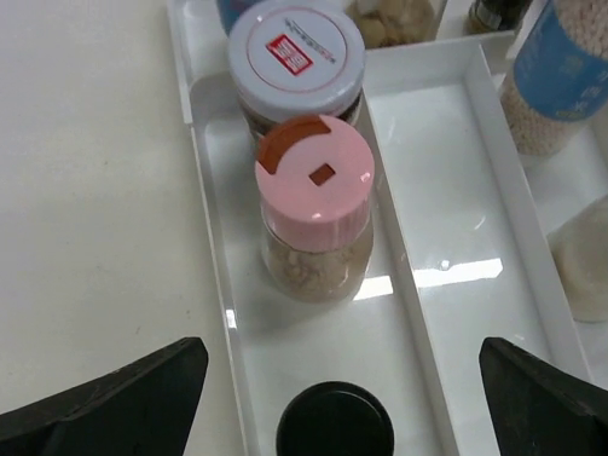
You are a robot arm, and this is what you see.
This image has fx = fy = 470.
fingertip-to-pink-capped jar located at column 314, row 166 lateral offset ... Left 1.1cm
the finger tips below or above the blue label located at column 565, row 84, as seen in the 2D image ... Below
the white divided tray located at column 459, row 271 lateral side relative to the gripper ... Right
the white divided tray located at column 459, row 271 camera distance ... 29.2cm
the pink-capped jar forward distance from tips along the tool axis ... 7.1cm
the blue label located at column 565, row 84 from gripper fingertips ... 20.0cm
